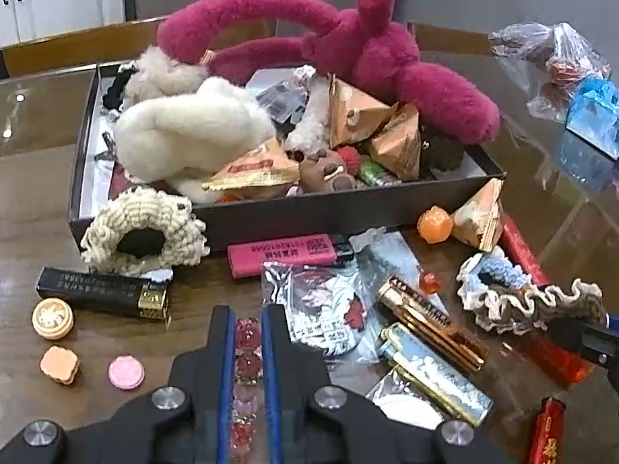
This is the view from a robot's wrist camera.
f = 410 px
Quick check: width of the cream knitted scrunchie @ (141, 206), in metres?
Something like 0.067 metres.
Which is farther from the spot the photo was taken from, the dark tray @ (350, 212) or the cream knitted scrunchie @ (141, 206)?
Probably the dark tray.
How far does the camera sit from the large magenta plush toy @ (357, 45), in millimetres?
Roughly 297 millimetres.
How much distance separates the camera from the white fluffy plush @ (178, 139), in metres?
Estimated at 0.246 metres.
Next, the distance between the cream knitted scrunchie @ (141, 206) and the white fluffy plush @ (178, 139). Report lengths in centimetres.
Roughly 5.7 centimetres in a straight line.
